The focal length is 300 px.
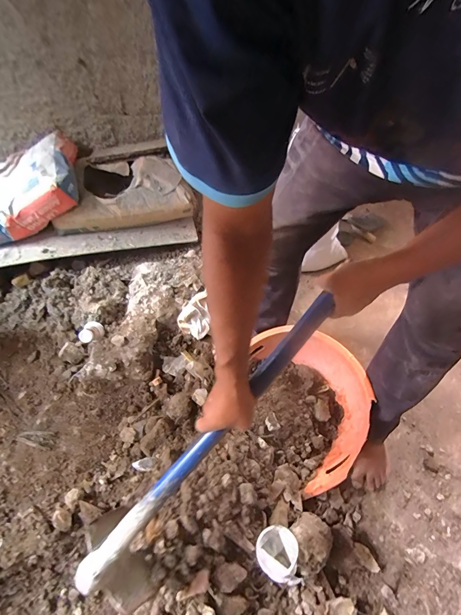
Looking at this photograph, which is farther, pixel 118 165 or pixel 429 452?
pixel 118 165

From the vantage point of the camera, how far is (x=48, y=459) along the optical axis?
2.695ft

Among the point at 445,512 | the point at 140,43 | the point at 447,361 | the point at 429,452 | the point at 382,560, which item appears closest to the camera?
the point at 447,361

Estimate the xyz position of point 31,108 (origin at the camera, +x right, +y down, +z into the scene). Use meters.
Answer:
(-0.738, -0.738, 1.125)

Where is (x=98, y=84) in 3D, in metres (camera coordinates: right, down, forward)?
(-0.487, -0.825, 1.123)

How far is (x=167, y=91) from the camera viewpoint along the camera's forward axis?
0.24 metres

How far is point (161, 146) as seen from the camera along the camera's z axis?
1250 millimetres

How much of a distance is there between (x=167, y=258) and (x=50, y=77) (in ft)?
2.42

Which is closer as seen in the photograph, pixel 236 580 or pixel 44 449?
pixel 236 580

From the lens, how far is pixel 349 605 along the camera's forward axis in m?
0.63

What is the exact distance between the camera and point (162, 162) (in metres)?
1.20

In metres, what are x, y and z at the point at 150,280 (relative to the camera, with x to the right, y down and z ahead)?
(-0.294, -0.101, 1.116)

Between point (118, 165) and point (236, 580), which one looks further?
point (118, 165)

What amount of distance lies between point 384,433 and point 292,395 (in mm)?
257

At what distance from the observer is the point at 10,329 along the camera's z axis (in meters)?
1.11

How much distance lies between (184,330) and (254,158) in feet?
2.79

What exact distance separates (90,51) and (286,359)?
124.1 centimetres

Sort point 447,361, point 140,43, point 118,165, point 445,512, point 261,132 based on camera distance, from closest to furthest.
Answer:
point 261,132 → point 447,361 → point 445,512 → point 140,43 → point 118,165

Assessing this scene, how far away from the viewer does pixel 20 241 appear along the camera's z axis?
115.4 centimetres

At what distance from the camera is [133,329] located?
994 mm

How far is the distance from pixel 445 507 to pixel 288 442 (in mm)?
435

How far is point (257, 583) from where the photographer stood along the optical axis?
0.65 metres

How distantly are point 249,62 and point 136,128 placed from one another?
126.7 centimetres
